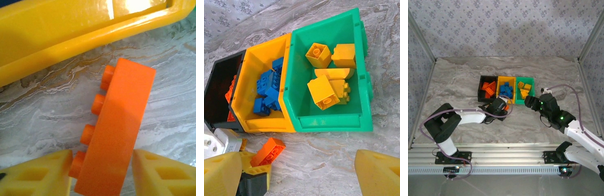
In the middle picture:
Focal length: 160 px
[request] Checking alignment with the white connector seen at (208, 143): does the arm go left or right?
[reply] Left, judging by the image.
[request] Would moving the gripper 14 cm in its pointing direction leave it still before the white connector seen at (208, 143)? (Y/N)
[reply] N
